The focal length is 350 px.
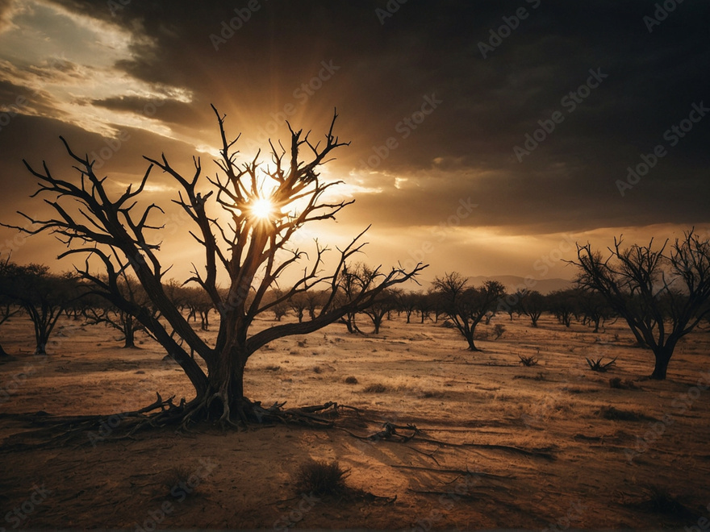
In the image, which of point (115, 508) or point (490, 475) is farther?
point (490, 475)

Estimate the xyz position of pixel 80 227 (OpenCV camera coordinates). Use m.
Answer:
(-5.73, -0.78, 7.05)

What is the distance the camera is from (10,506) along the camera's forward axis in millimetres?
4367

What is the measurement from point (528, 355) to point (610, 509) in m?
23.3

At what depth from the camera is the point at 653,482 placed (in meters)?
6.29

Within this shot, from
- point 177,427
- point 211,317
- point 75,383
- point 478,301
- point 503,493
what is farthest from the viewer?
point 211,317

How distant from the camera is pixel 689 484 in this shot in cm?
630

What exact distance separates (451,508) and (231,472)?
3.43 m

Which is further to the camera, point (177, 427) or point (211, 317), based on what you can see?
point (211, 317)

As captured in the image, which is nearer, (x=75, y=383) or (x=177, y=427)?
(x=177, y=427)

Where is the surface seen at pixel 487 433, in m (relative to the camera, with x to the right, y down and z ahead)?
(3.17, 4.05, 8.62)

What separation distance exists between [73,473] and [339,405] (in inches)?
237

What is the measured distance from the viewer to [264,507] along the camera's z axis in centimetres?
477

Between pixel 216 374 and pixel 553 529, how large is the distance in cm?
663

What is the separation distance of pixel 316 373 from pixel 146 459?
36.2ft

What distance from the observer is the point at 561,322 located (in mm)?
60085

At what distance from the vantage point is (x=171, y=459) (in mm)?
5951

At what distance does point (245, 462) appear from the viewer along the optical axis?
19.9 feet

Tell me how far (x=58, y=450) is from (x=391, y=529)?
606cm

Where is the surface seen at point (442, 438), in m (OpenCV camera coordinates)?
(1.97, 3.94, 8.11)

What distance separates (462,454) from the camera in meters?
7.18

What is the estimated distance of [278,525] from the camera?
440 cm

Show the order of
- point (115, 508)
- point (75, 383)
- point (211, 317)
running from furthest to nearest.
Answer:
1. point (211, 317)
2. point (75, 383)
3. point (115, 508)
